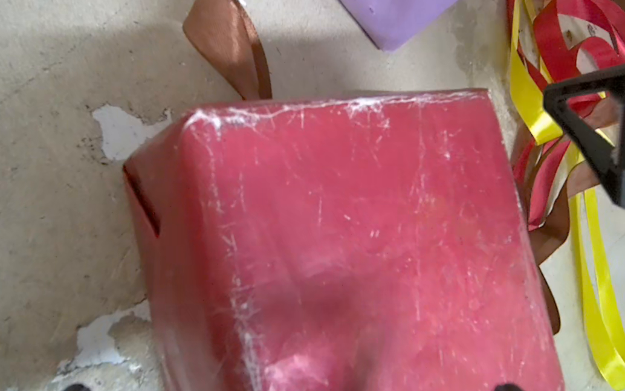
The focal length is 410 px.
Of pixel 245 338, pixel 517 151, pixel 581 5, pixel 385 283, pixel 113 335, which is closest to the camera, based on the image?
pixel 245 338

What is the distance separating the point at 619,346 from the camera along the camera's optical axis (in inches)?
13.01

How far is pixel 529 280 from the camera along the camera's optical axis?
164 millimetres

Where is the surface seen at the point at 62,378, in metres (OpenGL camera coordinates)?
(-0.084, -0.057, -0.134)

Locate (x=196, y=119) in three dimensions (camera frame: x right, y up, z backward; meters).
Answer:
(-0.028, 0.017, -0.095)

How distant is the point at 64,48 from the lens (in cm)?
14.8

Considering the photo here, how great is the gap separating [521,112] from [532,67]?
3.6 centimetres

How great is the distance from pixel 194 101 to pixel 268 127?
8.3cm

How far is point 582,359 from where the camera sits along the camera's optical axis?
329 mm

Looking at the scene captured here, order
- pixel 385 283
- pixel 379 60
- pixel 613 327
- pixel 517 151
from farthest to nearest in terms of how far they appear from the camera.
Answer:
pixel 613 327
pixel 517 151
pixel 379 60
pixel 385 283

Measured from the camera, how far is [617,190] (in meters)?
0.20

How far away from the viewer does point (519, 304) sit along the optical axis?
15.7 centimetres

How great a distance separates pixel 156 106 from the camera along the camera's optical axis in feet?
0.54

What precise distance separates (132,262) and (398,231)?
98 mm

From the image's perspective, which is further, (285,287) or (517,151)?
(517,151)

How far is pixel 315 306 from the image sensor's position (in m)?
0.11

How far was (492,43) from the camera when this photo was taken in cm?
32.3

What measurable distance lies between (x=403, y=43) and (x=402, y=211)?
14.2cm

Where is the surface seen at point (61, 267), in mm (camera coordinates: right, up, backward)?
(-87, -23, -138)

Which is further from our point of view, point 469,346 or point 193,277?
point 469,346

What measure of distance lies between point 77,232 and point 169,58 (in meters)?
0.08

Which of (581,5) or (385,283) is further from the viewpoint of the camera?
(581,5)
